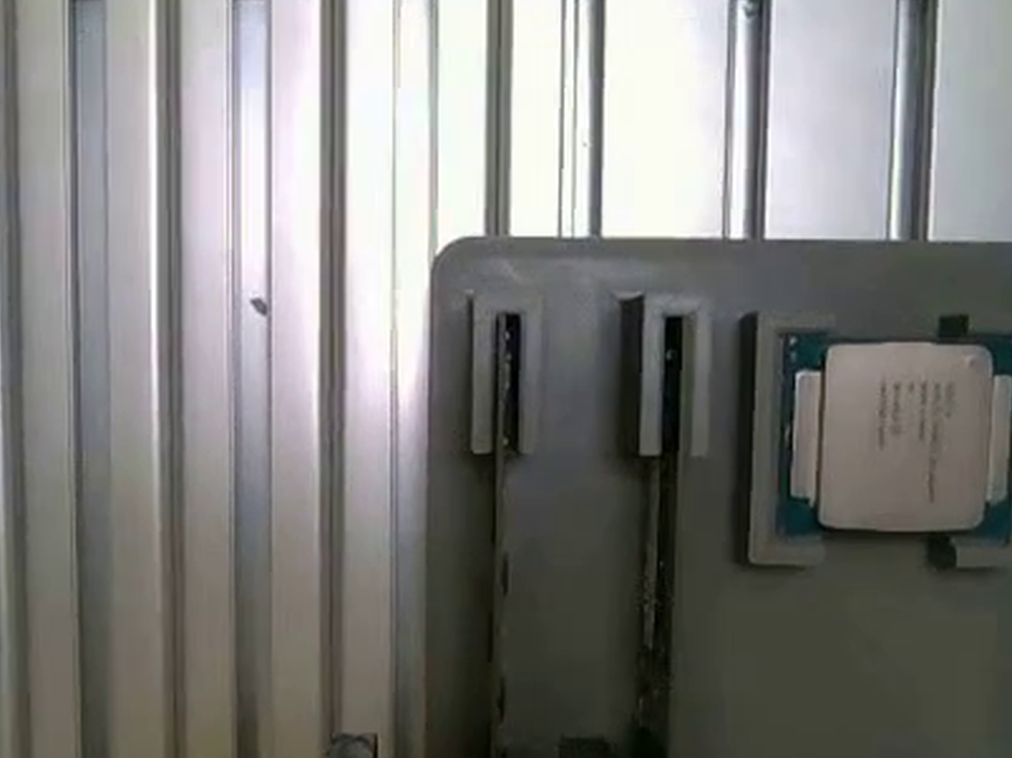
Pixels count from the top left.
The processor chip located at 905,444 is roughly 4cm across.
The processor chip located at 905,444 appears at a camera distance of 22cm.
